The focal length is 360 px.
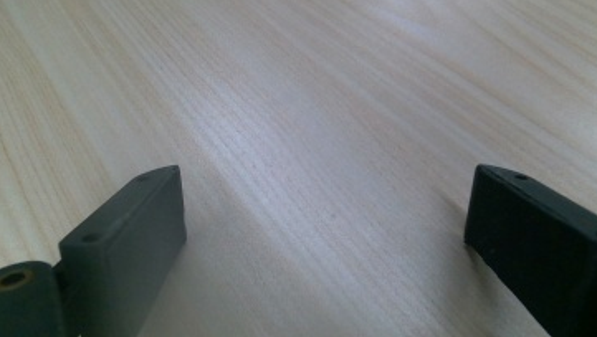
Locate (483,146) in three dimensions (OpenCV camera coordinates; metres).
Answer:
(0.061, -0.007, 0.119)

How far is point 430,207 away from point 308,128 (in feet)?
0.152

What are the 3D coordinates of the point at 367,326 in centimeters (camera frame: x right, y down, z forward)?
(1.8, 4.1, 9.3)

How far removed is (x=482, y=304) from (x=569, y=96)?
3.34 inches

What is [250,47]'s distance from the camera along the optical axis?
0.139 m

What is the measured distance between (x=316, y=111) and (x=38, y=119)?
9.6 cm

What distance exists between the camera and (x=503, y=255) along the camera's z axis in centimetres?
8.0

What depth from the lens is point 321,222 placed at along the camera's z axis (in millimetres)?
106

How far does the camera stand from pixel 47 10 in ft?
0.485

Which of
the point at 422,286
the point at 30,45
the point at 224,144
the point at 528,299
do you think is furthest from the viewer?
the point at 30,45

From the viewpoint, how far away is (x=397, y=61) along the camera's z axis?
0.445 feet

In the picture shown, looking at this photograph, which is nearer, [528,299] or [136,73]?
[528,299]

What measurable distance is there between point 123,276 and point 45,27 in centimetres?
13.4

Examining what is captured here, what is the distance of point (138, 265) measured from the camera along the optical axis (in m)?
0.066

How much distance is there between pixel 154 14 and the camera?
147 millimetres

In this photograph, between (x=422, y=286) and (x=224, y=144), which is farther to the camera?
(x=224, y=144)

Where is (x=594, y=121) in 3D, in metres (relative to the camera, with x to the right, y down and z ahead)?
(0.102, -0.016, 0.124)

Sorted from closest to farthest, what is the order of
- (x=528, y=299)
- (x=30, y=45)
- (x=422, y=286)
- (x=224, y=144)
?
1. (x=528, y=299)
2. (x=422, y=286)
3. (x=224, y=144)
4. (x=30, y=45)

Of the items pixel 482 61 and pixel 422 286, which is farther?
pixel 482 61

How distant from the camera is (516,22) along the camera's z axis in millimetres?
146

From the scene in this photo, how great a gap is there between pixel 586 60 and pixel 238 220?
0.466 feet

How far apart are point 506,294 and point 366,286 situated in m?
0.038

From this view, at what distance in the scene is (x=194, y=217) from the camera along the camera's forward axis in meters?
0.106
